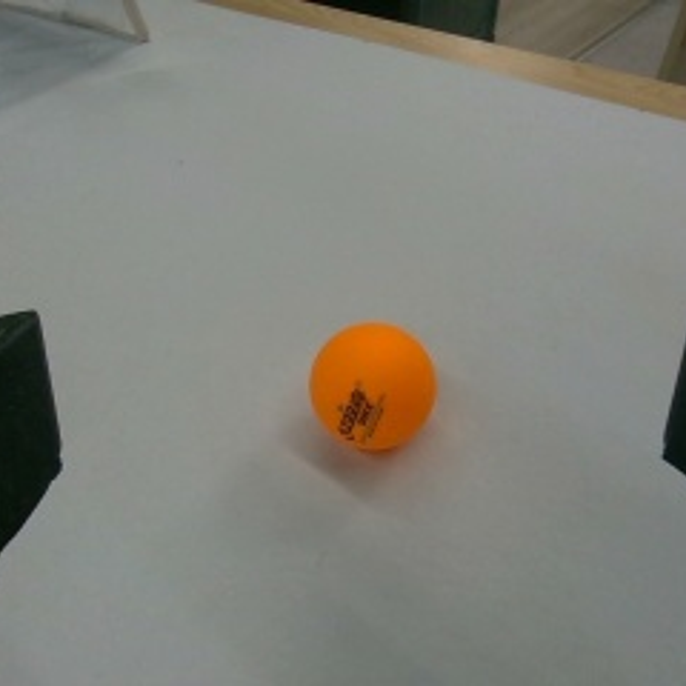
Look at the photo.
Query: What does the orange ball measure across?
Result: 38 mm
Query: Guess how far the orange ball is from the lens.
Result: 181 mm
